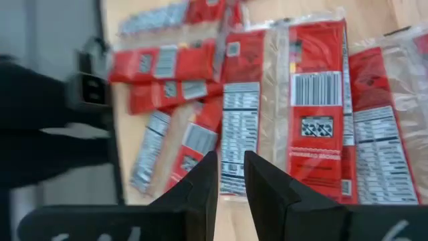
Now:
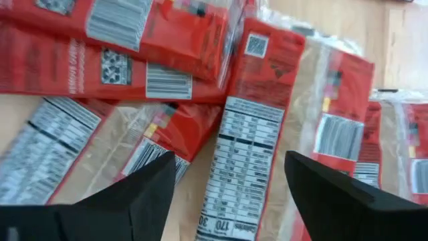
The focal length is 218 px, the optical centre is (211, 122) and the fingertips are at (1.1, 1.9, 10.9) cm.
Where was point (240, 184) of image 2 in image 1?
[239, 138]
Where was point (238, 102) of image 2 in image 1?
[229, 86]
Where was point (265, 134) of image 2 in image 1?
[250, 101]
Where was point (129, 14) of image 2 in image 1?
[168, 61]
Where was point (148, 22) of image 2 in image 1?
[176, 62]
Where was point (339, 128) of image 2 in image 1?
[311, 82]
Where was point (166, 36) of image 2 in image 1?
[184, 65]
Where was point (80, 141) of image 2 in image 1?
[164, 130]
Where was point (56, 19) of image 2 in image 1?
[145, 75]
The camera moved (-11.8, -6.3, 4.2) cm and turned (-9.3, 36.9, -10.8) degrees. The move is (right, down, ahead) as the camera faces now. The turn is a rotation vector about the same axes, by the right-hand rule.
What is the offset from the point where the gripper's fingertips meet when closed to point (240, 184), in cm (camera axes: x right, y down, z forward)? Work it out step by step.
Match in image 1: (239, 138)
Lens distortion: small
Without the rotation = (239, 138) rotated by (9.3, -36.9, 10.8) degrees = (87, 92)
Disparity in x = 87 − 240 = -153 px
Pixels from centre = 87 − 211 = -124 px
Depth = (focal length × move right − pixels from centre × move ahead) / disparity = (218 × (-11.8) − (-124) × 4.2) / (-153) = (-2572.4 − (-520.8)) / (-153) = -2051.6 / (-153) = 13.4 cm
Right of the camera = (x − centre x) × depth / focal length = (240 − 211) × 13.4 / 218 = 1.8 cm
Down from the camera = (y − centre y) × depth / focal length = (184 − 122) × 13.4 / 218 = 3.8 cm
From the fingertips = (right, down, depth) − fingertips = (1.8, 3.8, 13.4) − (1.1, 1.9, 10.9) = (0.7, 1.9, 2.5) cm
Would closing now pinch that exact spot? no
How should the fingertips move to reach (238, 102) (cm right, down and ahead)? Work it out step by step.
Match in image 1: (229, 86)
Lens distortion: small
Without the rotation = (229, 86) rotated by (9.3, -36.9, 10.8) degrees = (85, 27)
Disparity in x = 85 − 238 = -153 px
Pixels from centre = 85 − 211 = -126 px
Depth = (focal length × move right − pixels from centre × move ahead) / disparity = (218 × (-11.8) − (-126) × 4.2) / (-153) = (-2572.4 − (-529.2)) / (-153) = -2043.2 / (-153) = 13.4 cm
Right of the camera = (x − centre x) × depth / focal length = (238 − 211) × 13.4 / 218 = 1.7 cm
Down from the camera = (y − centre y) × depth / focal length = (102 − 122) × 13.4 / 218 = -1.2 cm
From the fingertips = (right, down, depth) − fingertips = (1.7, -1.2, 13.4) − (1.1, 1.9, 10.9) = (0.6, -3.1, 2.5) cm
Would closing now pinch that exact spot? no
